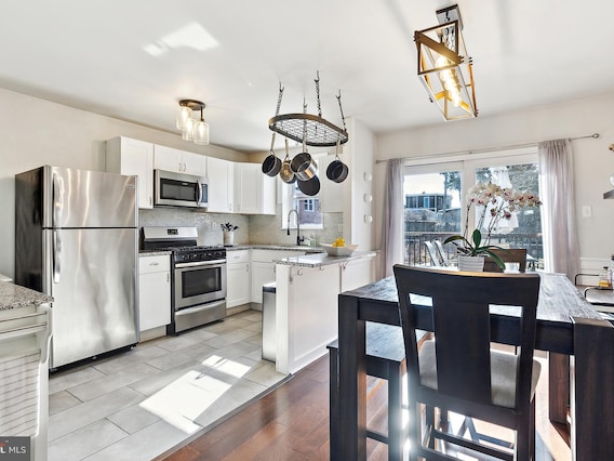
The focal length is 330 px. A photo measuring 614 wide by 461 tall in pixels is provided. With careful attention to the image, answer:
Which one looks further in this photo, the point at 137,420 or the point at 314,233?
the point at 314,233

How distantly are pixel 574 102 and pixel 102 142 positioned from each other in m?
5.14

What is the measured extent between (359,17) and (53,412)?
3249 millimetres

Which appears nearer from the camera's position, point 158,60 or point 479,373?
point 479,373

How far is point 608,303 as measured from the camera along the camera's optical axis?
2.33 meters

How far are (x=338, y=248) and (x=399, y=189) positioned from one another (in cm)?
149

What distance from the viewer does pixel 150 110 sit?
3645mm

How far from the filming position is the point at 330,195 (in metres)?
4.12

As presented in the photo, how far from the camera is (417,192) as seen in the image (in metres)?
4.37

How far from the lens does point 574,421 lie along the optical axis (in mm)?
1079

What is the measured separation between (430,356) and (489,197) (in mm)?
934

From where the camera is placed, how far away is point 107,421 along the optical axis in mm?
2069

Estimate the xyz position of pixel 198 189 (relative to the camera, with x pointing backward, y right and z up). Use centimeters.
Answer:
(-432, -144, 54)

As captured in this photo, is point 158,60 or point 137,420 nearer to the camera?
point 137,420

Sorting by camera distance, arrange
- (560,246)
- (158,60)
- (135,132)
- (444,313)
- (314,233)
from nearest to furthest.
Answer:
(444,313), (158,60), (560,246), (135,132), (314,233)

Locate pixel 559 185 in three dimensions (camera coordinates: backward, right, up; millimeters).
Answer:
(-3397, 2579, 459)

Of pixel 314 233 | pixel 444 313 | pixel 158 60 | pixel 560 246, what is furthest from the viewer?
pixel 314 233

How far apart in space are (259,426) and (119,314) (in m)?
1.93

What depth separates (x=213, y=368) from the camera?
284cm

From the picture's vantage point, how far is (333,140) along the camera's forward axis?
3.29 meters

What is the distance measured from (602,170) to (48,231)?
5172mm

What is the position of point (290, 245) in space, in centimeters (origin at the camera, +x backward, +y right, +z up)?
(-514, -26, -23)

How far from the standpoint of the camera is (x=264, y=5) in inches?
76.7
